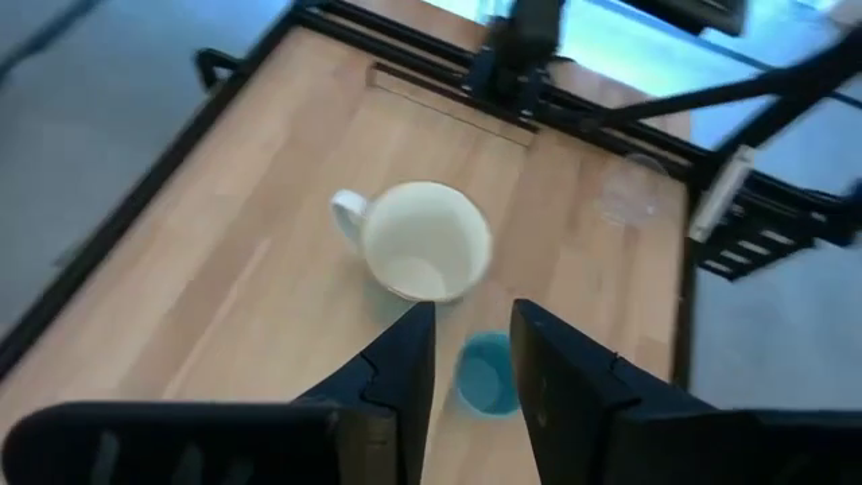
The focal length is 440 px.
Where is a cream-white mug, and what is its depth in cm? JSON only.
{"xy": [418, 231], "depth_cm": 30.7}
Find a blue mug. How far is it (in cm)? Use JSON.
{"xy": [486, 390], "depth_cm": 46.9}
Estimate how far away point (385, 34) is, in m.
0.749
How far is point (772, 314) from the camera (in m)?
1.650
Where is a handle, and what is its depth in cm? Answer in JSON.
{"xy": [348, 204], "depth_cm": 33.8}
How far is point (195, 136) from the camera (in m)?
0.600
